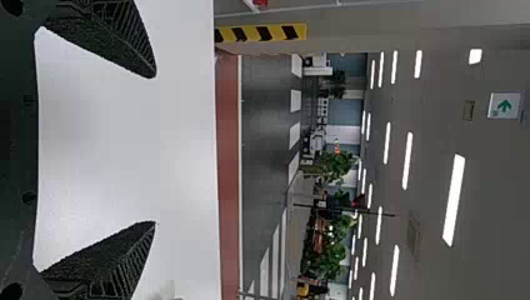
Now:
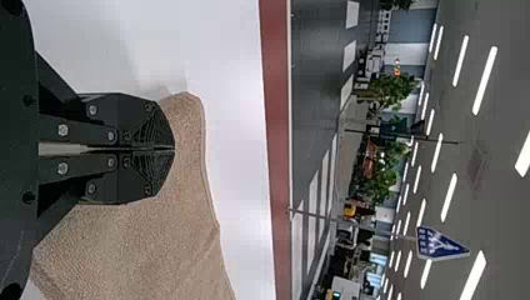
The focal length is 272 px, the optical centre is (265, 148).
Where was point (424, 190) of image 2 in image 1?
[372, 264]
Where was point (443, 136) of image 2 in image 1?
[382, 209]
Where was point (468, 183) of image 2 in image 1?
[408, 255]
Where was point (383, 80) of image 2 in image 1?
[325, 157]
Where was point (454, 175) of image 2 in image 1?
[396, 247]
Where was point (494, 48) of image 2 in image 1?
[410, 132]
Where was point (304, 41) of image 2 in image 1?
[253, 123]
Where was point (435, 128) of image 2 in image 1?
[375, 201]
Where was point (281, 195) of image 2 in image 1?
[231, 276]
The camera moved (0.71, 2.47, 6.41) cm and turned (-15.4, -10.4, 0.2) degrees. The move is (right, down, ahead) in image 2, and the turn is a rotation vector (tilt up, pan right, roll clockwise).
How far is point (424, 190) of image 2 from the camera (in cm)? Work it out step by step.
Match in image 1: (372, 264)
Lens distortion: small
With the camera's turn undone = (372, 264) rotated by (15.4, 10.4, -0.2) degrees = (423, 191)
Shift in x = 423 − 424 = -1 px, too small to triangulate
Estimated depth ≈ 881.0 cm
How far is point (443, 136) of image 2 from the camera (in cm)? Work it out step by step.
Match in image 1: (382, 209)
Lens distortion: small
With the camera's turn undone = (382, 209) rotated by (15.4, 10.4, -0.2) degrees = (443, 137)
Shift in y = 137 − 136 = 1 px, too small to triangulate
Estimated depth ≈ 769.3 cm
